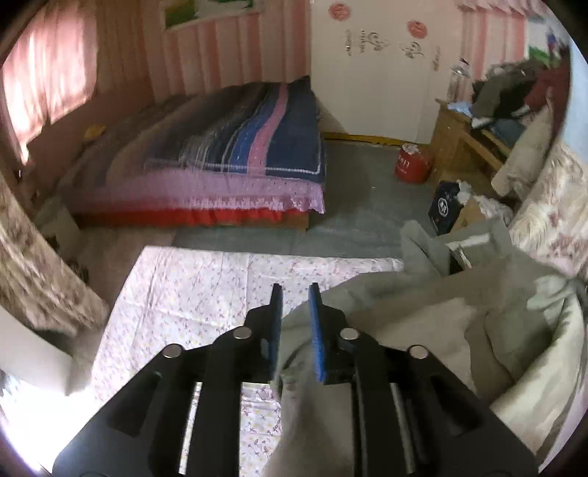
Operator: the depth at the surface at (x=168, y=257)?
A. 0.3 m
B. 0.1 m
Robot: A.
Operator: how far the surface at (x=394, y=242) from the surface at (x=171, y=82)
A. 3.2 m
B. 5.7 m
Robot: A.
Operator: Who's farther from the camera here, the surface at (x=168, y=140) or the surface at (x=447, y=399)?
A. the surface at (x=168, y=140)
B. the surface at (x=447, y=399)
Robot: A.
Operator: Need the closer of the surface at (x=171, y=82) and the surface at (x=394, y=242) to the camera.
A. the surface at (x=394, y=242)
B. the surface at (x=171, y=82)
Robot: A.
